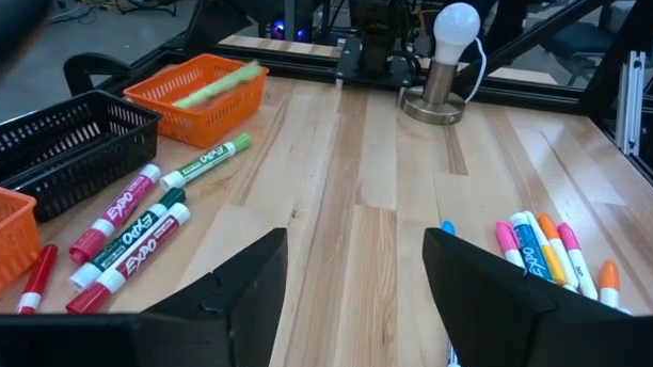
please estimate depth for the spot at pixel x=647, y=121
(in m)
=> 0.551 m
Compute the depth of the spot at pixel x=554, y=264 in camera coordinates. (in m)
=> 0.303 m
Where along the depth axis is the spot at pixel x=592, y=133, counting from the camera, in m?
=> 0.520 m
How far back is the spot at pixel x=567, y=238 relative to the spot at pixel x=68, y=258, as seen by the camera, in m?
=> 0.043 m
